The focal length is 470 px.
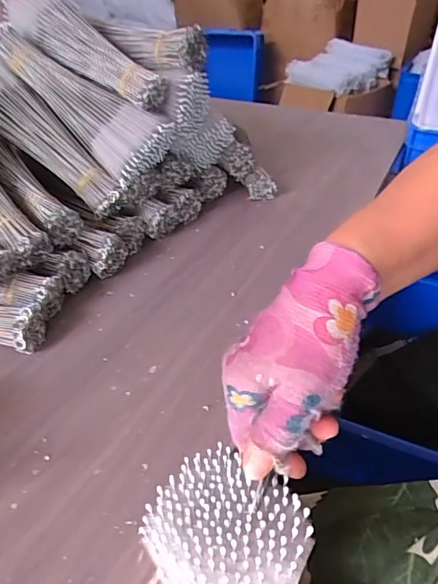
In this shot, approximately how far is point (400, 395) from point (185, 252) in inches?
16.29

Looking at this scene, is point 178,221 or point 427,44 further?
point 427,44

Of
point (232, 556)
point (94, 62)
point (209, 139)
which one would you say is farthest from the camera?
point (209, 139)

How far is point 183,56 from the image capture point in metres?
0.56

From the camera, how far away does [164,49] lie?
0.57 meters

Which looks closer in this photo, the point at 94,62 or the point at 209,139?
the point at 94,62

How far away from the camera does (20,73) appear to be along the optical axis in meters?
0.57

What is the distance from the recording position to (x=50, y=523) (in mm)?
307

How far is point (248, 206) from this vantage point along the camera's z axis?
700 millimetres

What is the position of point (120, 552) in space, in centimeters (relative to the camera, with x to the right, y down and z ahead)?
(-6.2, 16.4, 29.3)

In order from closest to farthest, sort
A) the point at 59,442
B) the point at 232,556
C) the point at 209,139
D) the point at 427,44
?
the point at 232,556 → the point at 59,442 → the point at 209,139 → the point at 427,44

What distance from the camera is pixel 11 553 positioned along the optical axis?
0.952 ft

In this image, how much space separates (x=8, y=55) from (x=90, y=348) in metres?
0.38

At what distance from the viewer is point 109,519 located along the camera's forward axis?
311 millimetres

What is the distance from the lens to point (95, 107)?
56.1 cm

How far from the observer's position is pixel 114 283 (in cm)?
53.2

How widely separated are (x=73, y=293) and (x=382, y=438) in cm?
41.6

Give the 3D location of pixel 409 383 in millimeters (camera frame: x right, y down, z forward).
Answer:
(298, 143, 738)

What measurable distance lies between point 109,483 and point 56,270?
24.4cm

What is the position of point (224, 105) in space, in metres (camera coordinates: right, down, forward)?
(0.012, -0.425, 1.079)

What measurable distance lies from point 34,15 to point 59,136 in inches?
6.54

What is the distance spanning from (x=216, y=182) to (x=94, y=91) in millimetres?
210

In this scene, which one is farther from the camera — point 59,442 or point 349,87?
point 349,87
